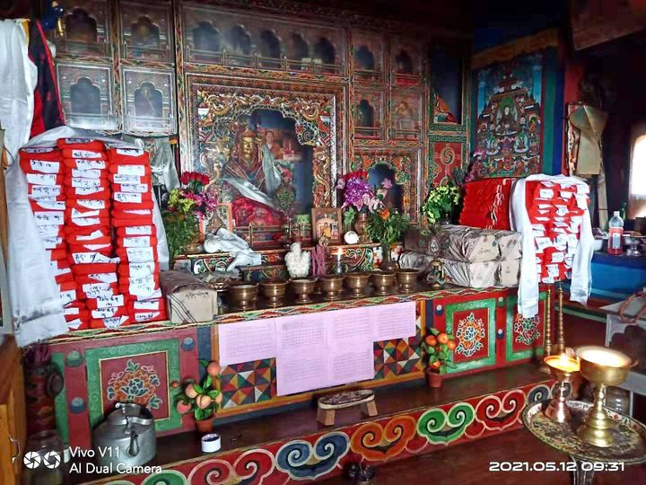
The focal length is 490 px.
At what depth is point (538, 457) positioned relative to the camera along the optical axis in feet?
12.9

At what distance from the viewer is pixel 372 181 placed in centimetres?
598

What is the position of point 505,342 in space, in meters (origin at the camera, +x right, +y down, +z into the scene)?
(1.85, 1.01, 4.94)

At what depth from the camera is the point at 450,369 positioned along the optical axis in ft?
15.3

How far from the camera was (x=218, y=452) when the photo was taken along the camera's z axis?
3.38 meters

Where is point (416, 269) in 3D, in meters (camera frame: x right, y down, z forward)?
(0.91, 0.27, 4.76)

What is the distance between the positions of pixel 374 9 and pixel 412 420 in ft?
14.6

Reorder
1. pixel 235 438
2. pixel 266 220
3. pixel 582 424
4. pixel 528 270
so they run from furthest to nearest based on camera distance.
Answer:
pixel 266 220, pixel 528 270, pixel 235 438, pixel 582 424

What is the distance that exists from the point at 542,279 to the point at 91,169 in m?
4.03

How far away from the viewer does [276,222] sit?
18.0ft

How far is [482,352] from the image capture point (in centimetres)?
482

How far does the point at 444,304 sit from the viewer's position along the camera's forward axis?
4.59 meters

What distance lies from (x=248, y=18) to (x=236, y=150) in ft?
4.49

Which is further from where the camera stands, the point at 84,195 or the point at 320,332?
the point at 320,332

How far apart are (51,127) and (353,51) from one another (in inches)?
136

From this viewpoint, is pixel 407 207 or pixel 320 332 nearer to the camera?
pixel 320 332

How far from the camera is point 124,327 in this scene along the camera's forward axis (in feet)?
11.0

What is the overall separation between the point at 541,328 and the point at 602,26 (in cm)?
293

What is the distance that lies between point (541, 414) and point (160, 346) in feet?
8.32

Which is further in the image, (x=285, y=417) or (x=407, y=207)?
(x=407, y=207)

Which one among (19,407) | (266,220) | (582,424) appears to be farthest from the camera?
(266,220)

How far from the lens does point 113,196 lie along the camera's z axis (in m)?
3.26

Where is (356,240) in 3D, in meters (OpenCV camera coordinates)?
(0.37, -0.02, 5.39)
